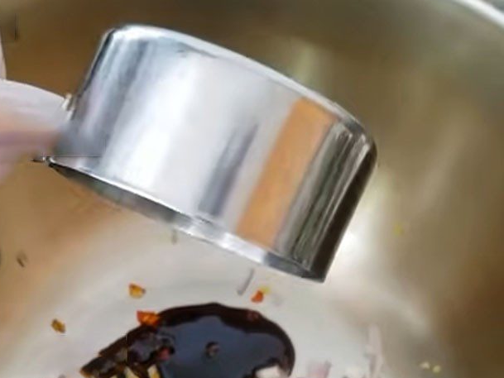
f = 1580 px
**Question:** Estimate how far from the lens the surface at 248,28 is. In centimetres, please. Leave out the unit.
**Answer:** 40.8

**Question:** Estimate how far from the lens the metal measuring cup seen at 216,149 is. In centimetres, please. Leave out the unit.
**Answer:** 33.6

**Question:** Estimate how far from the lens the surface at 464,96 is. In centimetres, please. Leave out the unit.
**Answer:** 39.7

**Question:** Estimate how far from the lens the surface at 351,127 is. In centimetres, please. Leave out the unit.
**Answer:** 34.5

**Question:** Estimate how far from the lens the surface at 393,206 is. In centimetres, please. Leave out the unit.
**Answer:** 42.4

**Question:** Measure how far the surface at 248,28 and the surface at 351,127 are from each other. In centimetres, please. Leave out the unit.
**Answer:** 7.3

